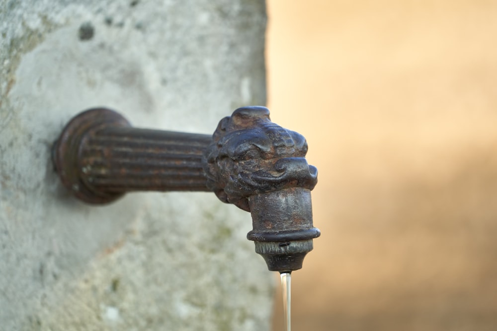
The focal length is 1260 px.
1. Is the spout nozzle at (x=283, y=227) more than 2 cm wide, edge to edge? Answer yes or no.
yes
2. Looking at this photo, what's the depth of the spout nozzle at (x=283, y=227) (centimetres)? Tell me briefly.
About 86.4 cm from the camera.
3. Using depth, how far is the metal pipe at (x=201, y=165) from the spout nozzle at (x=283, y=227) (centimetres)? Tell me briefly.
About 10.4 cm, straight-line.
